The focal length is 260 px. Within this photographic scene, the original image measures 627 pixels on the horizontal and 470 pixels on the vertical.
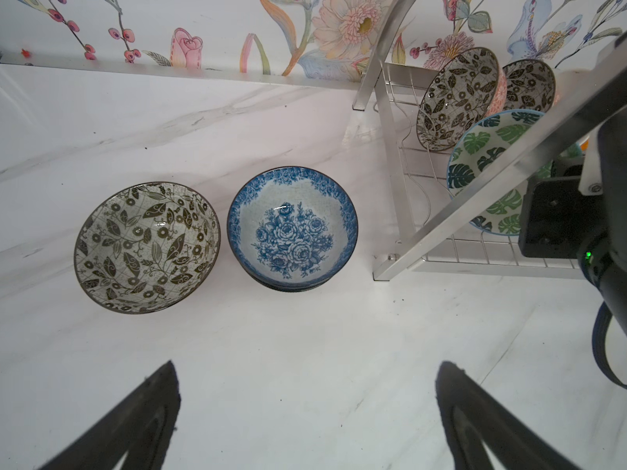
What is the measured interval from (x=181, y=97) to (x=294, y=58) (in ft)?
0.62

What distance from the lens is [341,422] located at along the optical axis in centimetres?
25.0

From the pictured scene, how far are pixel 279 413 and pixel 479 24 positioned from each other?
59.4cm

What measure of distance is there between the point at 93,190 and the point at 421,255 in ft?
1.17

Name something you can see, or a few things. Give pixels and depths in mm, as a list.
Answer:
- black-and-white floral bowl [147,246]: 267 mm
- blue-and-white bowl [292,227]: 286 mm

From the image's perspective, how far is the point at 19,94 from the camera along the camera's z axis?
32.4 cm

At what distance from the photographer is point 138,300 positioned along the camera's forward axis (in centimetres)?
23.0

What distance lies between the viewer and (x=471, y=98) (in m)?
0.36

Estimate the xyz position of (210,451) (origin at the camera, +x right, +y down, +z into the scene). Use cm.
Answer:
(-8.7, 17.0, 22.5)

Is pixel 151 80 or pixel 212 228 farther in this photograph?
pixel 151 80

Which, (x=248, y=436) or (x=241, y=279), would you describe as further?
(x=241, y=279)

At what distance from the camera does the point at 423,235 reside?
218 mm

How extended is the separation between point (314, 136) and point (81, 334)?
1.109ft

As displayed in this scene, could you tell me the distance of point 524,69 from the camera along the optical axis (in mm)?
332

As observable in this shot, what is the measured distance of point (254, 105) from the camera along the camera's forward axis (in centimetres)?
38.4

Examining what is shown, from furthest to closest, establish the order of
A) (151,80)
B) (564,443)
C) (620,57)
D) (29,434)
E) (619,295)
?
(151,80) → (564,443) → (29,434) → (619,295) → (620,57)

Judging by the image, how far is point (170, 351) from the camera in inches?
9.74

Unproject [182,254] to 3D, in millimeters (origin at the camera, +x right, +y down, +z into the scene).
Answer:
(-136, 19, 273)
